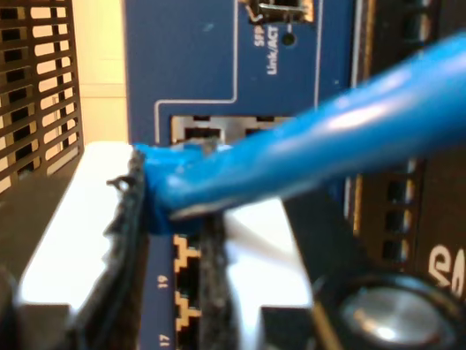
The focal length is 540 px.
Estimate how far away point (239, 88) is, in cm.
11.9
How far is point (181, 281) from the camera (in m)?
0.134
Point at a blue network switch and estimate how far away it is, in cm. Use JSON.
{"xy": [202, 62], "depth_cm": 11.9}
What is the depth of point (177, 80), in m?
0.120
